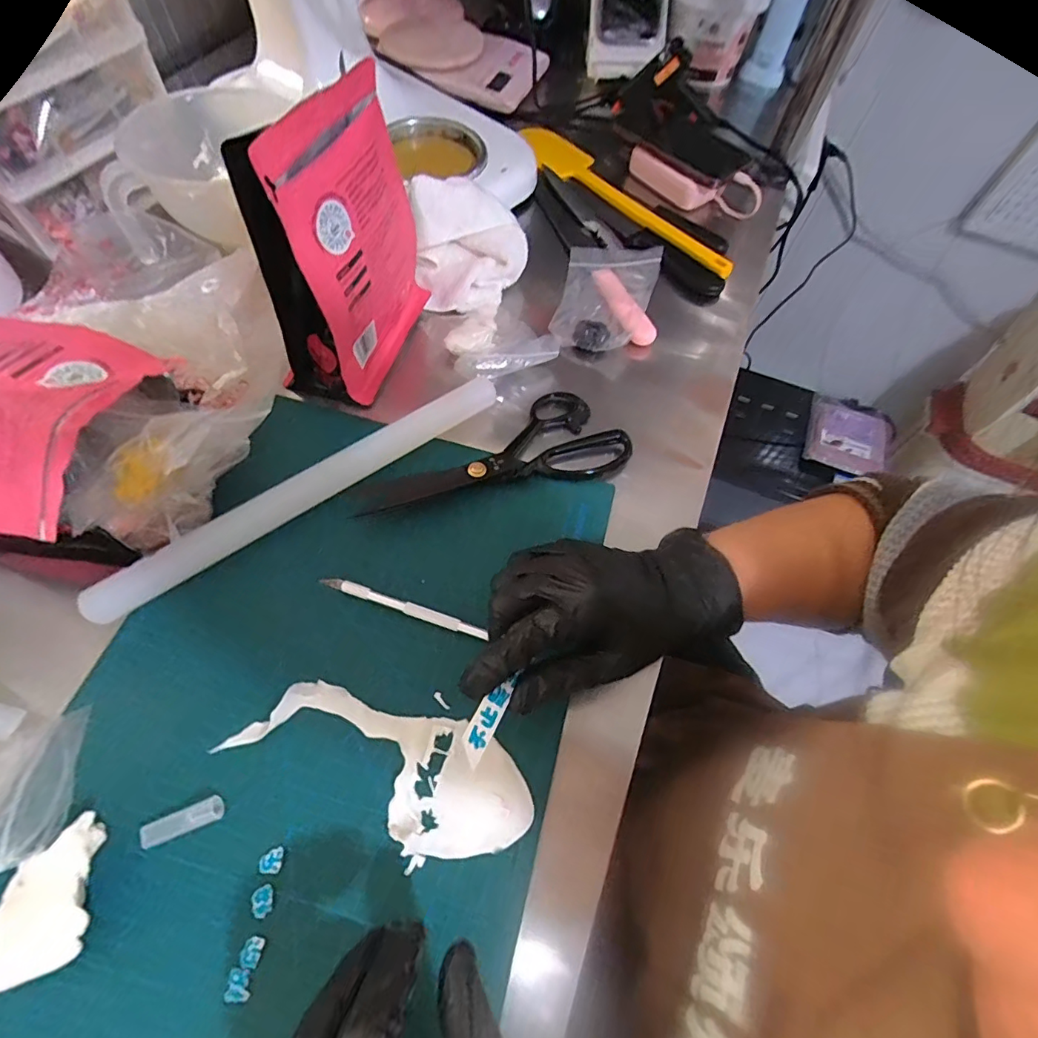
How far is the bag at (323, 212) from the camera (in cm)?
40.0
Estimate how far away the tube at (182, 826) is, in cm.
28.8
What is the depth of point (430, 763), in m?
0.308
